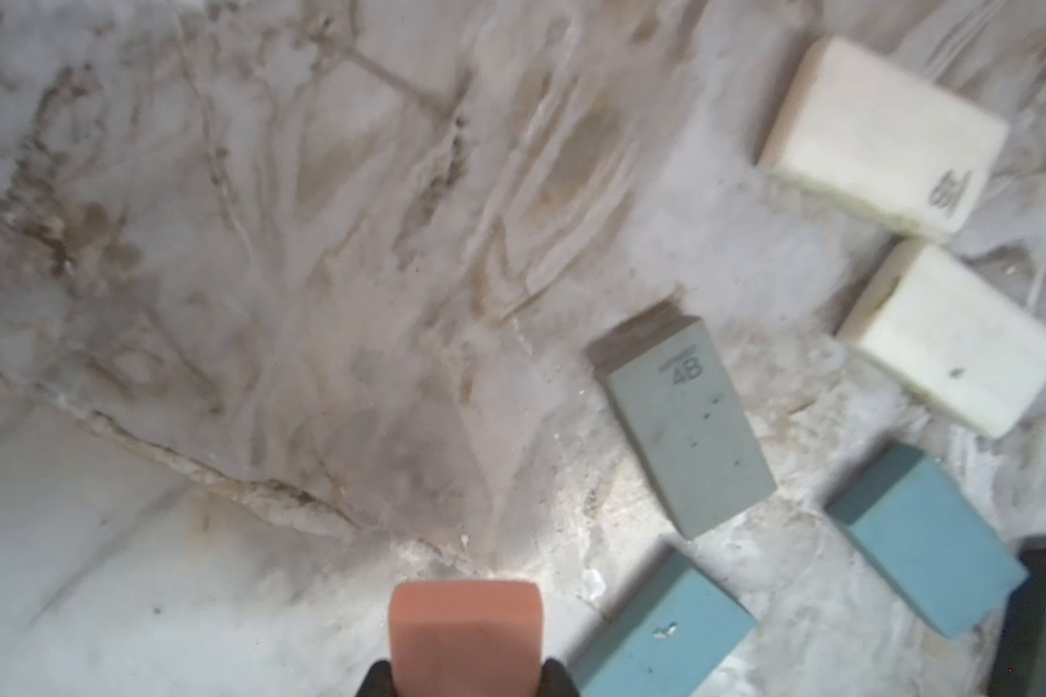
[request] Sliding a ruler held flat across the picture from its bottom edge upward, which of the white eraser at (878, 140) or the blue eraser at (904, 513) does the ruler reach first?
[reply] The blue eraser.
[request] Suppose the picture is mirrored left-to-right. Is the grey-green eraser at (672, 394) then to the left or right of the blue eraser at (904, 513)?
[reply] Right.
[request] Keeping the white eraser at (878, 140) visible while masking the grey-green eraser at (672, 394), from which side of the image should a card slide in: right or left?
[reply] Left.
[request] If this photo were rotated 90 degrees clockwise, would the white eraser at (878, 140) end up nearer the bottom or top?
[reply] Bottom.
